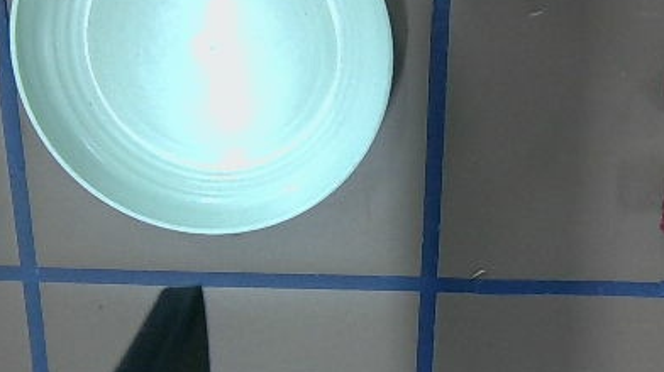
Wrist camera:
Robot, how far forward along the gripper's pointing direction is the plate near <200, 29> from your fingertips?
Approximately 27.2 cm.

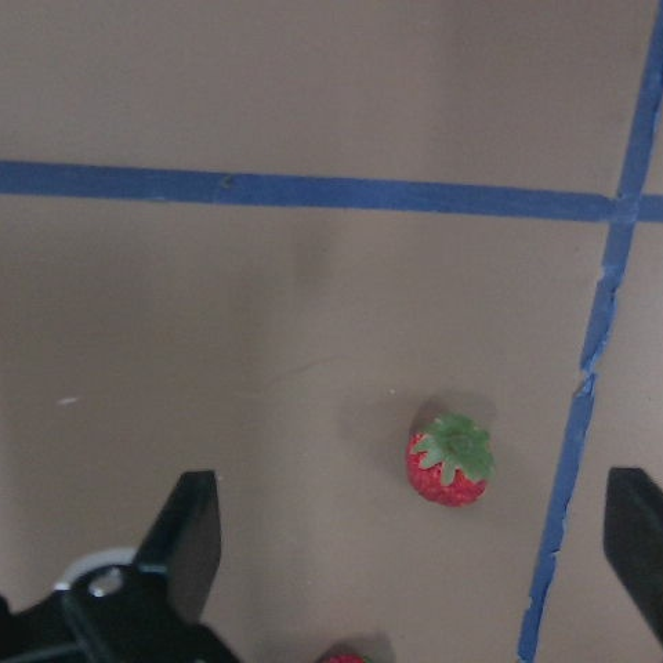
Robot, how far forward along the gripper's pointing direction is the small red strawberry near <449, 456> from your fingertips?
Approximately 5.6 cm.

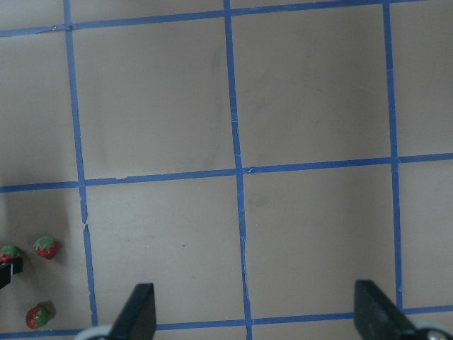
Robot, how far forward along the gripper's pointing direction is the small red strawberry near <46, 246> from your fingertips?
Approximately 32.3 cm.

